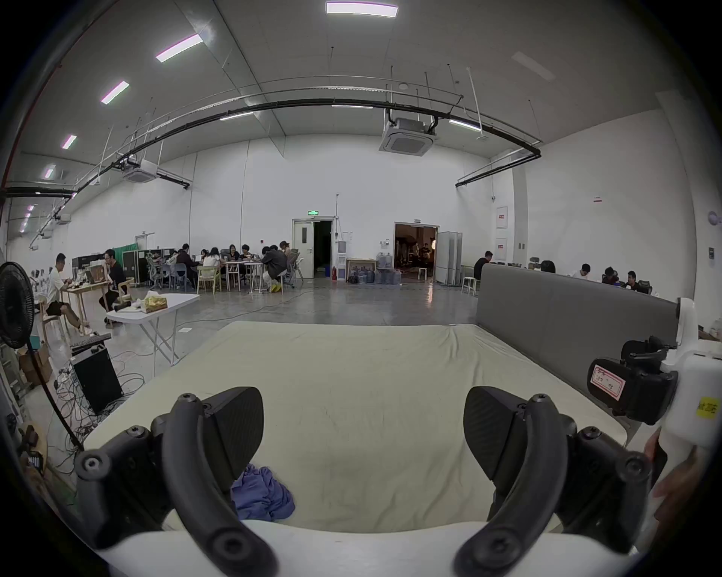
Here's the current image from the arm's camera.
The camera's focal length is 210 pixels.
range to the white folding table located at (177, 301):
1.1 m
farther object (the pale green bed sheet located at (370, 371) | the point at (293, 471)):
the pale green bed sheet located at (370, 371)
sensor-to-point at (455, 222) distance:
7.0 m
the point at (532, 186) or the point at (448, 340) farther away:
the point at (532, 186)
